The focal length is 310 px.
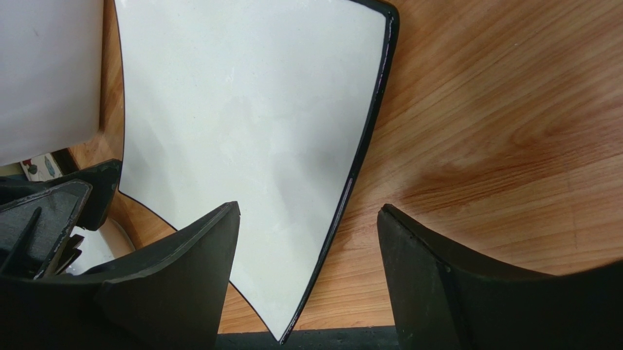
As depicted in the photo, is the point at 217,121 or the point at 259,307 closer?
the point at 217,121

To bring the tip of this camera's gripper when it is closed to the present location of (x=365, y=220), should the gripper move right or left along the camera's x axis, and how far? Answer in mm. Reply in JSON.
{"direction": "right", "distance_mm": 32}

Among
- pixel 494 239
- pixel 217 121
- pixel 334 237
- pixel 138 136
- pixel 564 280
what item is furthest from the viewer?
pixel 138 136

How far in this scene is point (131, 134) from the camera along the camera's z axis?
1.017 feet

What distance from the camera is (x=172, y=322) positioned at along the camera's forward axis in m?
0.080

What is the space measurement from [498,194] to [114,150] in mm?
373

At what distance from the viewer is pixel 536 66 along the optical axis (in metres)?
0.109

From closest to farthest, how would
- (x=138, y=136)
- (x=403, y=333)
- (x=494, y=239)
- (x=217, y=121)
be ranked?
(x=403, y=333), (x=494, y=239), (x=217, y=121), (x=138, y=136)

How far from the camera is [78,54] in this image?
0.279 meters

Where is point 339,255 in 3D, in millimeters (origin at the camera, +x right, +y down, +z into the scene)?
(20, 50, 193)

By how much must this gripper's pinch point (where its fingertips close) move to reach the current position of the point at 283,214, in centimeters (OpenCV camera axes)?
(-1.6, 1.0, 6.2)

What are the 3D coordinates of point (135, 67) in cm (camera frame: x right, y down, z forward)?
(-14.8, -9.2, 26.7)

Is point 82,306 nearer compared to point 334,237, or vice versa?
point 82,306

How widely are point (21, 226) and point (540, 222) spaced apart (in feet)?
1.037

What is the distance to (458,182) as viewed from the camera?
13.7 centimetres

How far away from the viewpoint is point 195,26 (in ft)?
0.677

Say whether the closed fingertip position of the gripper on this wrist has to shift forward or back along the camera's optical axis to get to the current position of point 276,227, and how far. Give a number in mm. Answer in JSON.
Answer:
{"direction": "forward", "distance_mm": 71}

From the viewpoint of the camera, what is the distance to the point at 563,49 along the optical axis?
0.103m

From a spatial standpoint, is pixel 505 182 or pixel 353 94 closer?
pixel 505 182

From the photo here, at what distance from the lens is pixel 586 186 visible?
4.36 inches

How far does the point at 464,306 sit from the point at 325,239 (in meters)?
0.129

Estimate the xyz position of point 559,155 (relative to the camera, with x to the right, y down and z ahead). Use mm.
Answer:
(91, -7, 113)

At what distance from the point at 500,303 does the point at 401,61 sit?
4.30 inches

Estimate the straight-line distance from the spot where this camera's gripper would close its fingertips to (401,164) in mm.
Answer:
51

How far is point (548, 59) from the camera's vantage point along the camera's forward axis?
10.6cm

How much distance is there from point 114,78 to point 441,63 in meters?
0.298

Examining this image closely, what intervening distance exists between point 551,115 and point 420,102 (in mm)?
47
